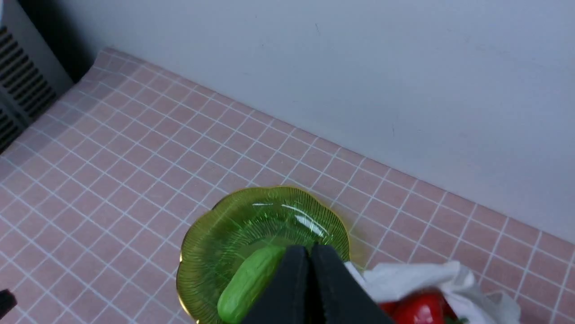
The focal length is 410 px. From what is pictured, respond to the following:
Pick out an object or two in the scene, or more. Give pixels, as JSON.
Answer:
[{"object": "plate", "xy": [211, 243]}]

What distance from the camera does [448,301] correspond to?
0.427 meters

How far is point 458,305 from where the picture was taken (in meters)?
0.421

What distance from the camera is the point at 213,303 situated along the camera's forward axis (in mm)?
506

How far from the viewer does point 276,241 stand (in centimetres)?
56.6

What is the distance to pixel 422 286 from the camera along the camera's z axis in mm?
435

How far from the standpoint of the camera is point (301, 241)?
563mm

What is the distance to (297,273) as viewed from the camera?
3.87 inches
